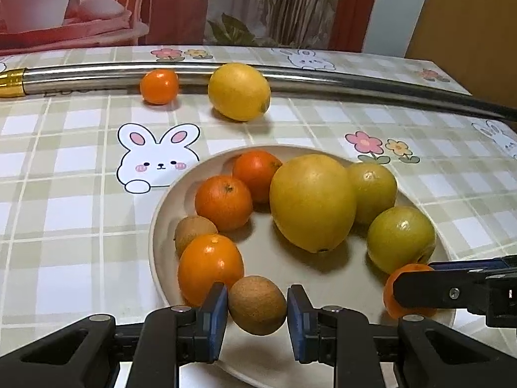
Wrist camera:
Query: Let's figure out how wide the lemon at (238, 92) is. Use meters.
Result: About 0.055 m, judging by the image.
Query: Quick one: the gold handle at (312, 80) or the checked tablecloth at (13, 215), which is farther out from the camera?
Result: My answer is the gold handle.
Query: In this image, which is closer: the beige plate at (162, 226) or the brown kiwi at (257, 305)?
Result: That would be the brown kiwi.
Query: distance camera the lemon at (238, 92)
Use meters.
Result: Roughly 0.304 m from the viewpoint.
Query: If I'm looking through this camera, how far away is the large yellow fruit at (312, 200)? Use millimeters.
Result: Close to 202 mm.
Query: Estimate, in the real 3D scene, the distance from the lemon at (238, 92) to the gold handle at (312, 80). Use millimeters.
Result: Straight line: 114 mm.
